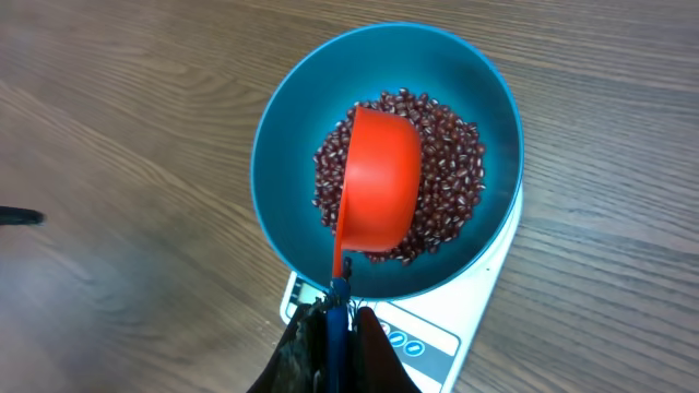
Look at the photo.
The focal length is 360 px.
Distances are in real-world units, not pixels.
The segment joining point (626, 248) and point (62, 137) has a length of 66.1 centimetres.
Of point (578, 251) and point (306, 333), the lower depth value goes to point (306, 333).
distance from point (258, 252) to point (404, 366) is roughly 17.1 centimetres
